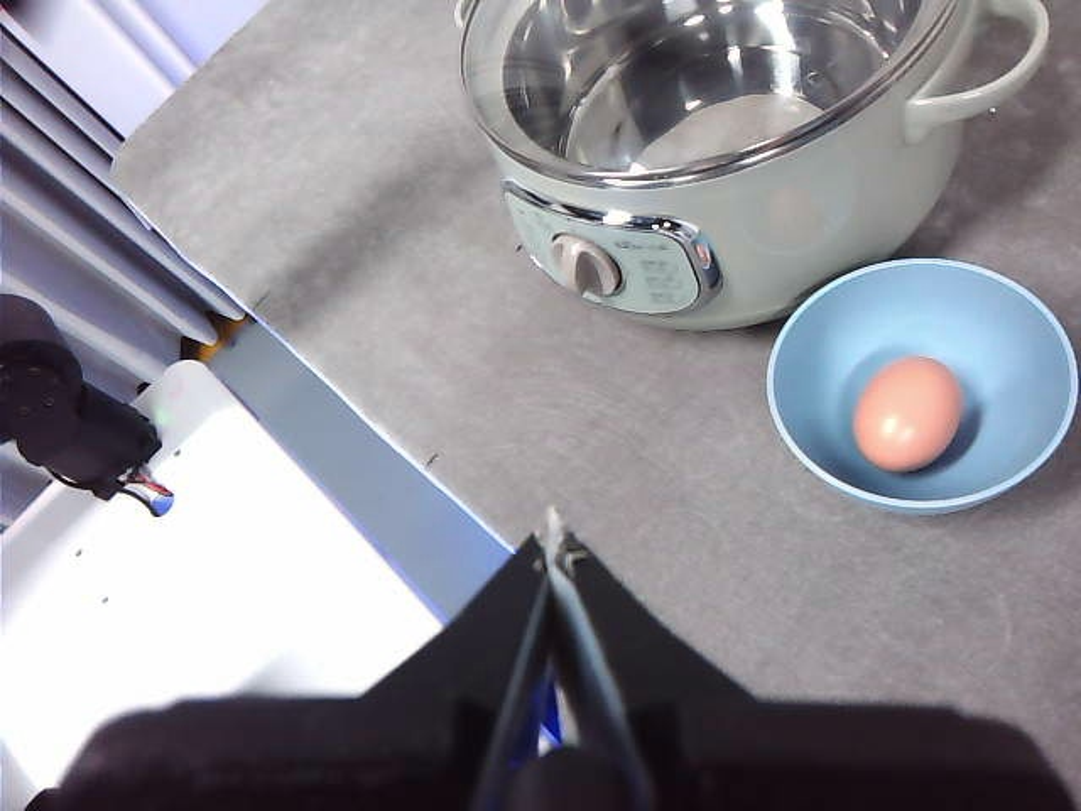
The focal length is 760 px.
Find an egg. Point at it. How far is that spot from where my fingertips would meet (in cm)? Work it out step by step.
Where the fingertips would meet: pixel (553, 550), depth ≈ 13.4 cm
Egg: pixel (909, 406), depth ≈ 33.8 cm
Forward = object depth − fingertip depth = 33.8 − 13.4 = 20.4 cm
Right of the fingertips ≈ 15.7 cm
Down from the fingertips ≈ -2.4 cm
Total distance = √(forward² + right² + down²) = √(20.4² + 15.7² + (-2.4)²) = 25.9 cm
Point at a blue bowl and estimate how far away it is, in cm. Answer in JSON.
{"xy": [958, 313], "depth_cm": 35.6}
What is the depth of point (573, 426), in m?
0.44
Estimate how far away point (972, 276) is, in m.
0.34
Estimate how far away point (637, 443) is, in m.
0.42
